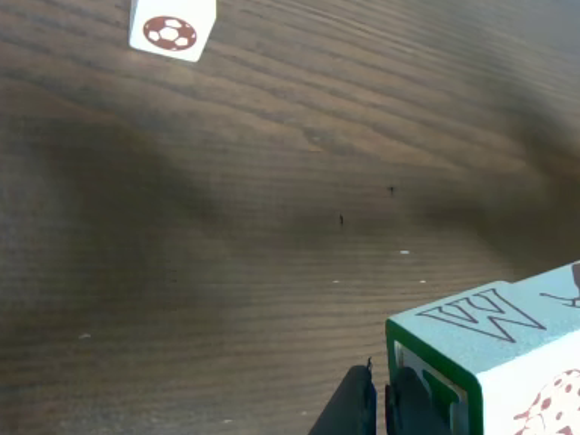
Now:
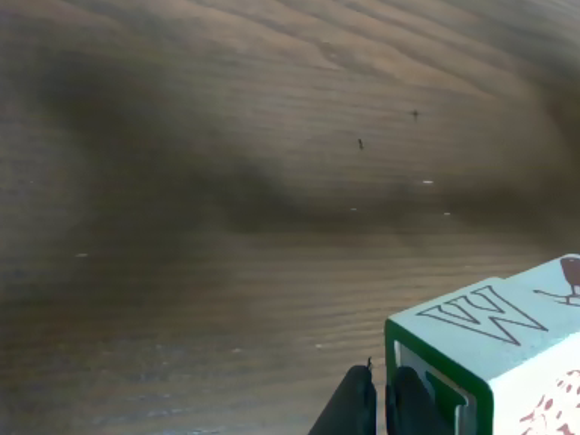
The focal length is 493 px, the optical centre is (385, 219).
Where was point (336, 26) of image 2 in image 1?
[318, 111]
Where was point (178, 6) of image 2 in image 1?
[176, 101]
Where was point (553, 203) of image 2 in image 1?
[522, 266]
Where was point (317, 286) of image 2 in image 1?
[302, 356]
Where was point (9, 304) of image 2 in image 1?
[17, 386]
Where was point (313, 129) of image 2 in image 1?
[298, 208]
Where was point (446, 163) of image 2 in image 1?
[421, 234]
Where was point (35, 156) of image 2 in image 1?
[45, 245]
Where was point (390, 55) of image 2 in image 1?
[368, 135]
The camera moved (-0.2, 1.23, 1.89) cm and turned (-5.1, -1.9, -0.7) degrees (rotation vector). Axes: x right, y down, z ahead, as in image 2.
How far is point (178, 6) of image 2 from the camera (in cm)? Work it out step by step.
In image 1: (176, 101)
Lens distortion: small
Corrected for the turn = (176, 101) rotated by (5.1, 1.9, 0.7) degrees = (192, 53)
Disparity in y = 53 - 6 = 47 px
Pixels from centre = 53 - 219 = -166 px
Depth = (focal length × move down - pixels from centre × move ahead) / disparity = (493 × 1.23 - (-166) × 1.89) / 47 = (606.39 - (-313.74)) / 47 = 920.13 / 47 = 19.6 cm
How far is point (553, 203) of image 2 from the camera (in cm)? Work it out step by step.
In image 1: (522, 266)
Lens distortion: small
Corrected for the turn = (522, 266) rotated by (5.1, 1.9, 0.7) degrees = (539, 224)
Disparity in y = 224 - 203 = 21 px
Pixels from centre = 224 - 219 = 5 px
Depth = (focal length × move down - pixels from centre × move ahead) / disparity = (493 × 1.23 - 5 × 1.89) / 21 = (606.39 - 9.45) / 21 = 596.94 / 21 = 28.4 cm
